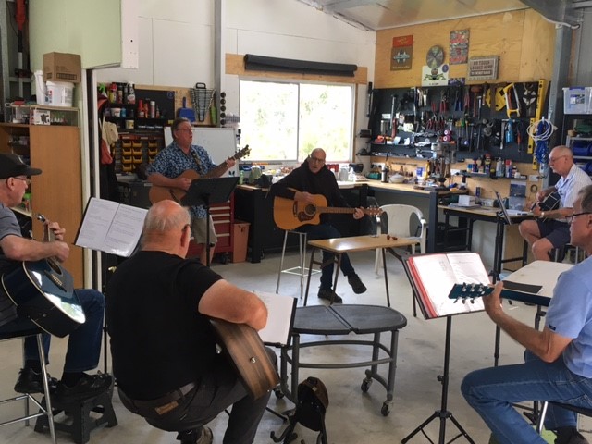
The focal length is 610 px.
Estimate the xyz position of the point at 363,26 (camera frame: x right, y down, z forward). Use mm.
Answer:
(928, -2671, 8273)

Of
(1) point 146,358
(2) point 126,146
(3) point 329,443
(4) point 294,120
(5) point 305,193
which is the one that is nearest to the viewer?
(1) point 146,358

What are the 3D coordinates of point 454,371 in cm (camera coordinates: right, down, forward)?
(106, 99, 403)

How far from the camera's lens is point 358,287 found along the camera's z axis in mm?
5539

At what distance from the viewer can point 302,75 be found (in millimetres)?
7934

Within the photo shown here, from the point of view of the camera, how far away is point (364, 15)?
7926mm

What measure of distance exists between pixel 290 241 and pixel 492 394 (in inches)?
200

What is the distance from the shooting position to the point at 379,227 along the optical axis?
6238 mm

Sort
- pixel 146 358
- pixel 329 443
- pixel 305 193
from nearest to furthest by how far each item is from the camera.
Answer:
pixel 146 358, pixel 329 443, pixel 305 193

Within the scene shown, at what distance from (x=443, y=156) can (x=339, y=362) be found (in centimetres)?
401

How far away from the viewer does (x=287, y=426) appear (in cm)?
321

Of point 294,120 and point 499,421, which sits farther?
point 294,120

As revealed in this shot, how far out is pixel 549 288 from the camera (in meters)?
2.79

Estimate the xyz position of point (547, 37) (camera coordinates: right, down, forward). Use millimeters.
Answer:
(2660, -1955, 6418)

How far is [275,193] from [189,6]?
2.80 metres

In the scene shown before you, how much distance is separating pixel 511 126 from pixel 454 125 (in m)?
0.75

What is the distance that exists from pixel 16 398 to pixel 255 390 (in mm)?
1576

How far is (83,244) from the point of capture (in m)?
3.21

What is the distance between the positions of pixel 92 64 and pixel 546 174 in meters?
4.58

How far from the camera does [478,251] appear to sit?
24.3 feet

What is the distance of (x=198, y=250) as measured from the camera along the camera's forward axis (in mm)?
6656

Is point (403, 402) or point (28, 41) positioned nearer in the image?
point (403, 402)

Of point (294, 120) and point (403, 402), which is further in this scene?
point (294, 120)
